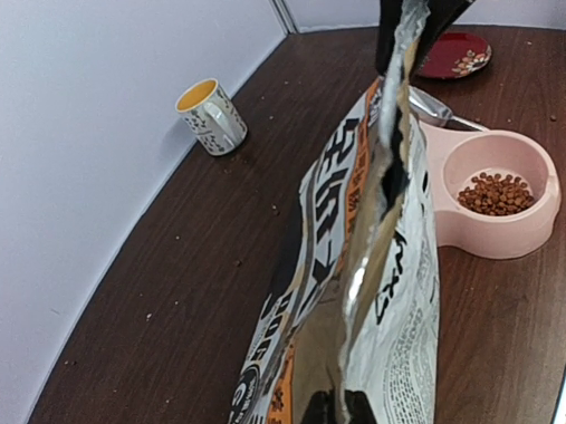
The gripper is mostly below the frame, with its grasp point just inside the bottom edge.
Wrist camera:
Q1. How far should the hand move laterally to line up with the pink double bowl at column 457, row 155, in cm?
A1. 14.2 right

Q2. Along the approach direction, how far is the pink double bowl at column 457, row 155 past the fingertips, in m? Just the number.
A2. 0.361

